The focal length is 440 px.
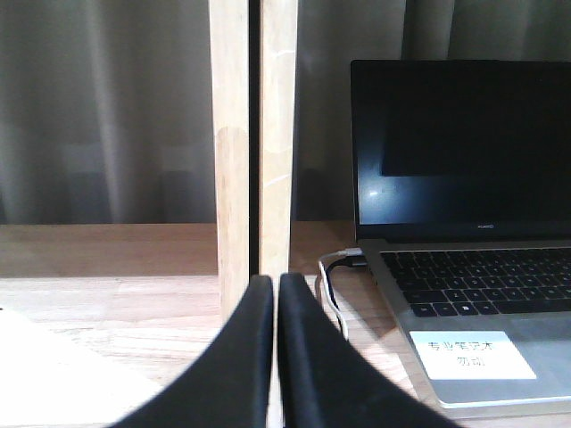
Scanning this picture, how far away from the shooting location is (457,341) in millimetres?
352

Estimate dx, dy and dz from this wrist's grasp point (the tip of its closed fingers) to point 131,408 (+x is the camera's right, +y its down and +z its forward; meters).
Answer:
(-0.096, 0.115, 0.179)

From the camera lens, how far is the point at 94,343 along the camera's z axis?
0.348m

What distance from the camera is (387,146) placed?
49.9 cm

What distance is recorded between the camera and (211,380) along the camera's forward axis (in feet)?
0.248

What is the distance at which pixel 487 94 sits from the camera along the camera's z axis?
490 mm

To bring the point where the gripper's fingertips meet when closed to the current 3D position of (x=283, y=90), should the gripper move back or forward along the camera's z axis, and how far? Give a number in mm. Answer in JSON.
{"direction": "forward", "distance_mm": 92}

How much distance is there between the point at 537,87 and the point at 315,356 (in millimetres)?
518

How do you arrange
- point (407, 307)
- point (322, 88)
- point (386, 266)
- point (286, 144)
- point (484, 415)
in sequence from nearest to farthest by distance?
1. point (286, 144)
2. point (484, 415)
3. point (407, 307)
4. point (386, 266)
5. point (322, 88)

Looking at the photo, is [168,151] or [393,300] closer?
[393,300]

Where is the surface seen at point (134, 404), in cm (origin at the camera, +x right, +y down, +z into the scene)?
(-9.5, 14.3, 30.3)

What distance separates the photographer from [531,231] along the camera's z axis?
0.518 m

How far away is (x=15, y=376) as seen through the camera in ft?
1.042

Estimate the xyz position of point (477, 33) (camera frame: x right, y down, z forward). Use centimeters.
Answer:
(24.5, -19.3, 53.8)

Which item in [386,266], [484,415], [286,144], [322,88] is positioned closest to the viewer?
[286,144]

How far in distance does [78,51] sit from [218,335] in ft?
1.833

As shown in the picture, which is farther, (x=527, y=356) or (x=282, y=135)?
(x=527, y=356)

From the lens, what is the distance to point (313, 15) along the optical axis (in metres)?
0.531

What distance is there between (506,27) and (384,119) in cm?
20.3

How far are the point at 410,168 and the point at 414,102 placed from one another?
74 millimetres

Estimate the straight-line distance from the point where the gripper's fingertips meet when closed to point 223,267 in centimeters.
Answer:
12.2

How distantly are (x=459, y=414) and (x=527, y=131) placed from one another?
0.338 meters

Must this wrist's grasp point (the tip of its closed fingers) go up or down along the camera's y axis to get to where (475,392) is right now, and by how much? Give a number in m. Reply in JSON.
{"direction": "down", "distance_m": 0.107}

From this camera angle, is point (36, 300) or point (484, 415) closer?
point (484, 415)

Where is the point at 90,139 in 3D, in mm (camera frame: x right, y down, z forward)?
(-244, -72, 592)

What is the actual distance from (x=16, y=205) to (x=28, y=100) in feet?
0.475

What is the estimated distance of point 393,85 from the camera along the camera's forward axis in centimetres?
48.1
